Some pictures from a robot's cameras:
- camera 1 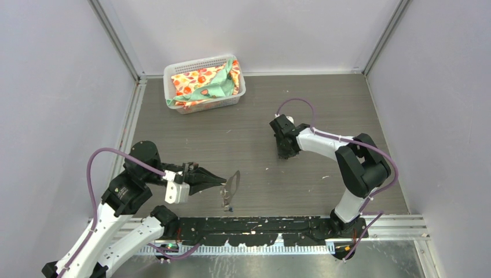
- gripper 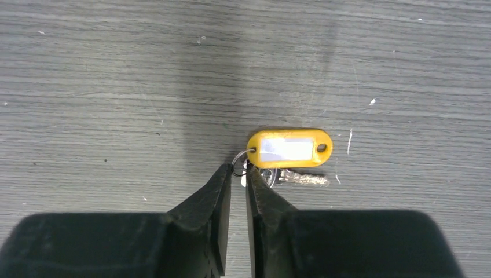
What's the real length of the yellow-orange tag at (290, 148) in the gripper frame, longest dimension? Around 49 millimetres.
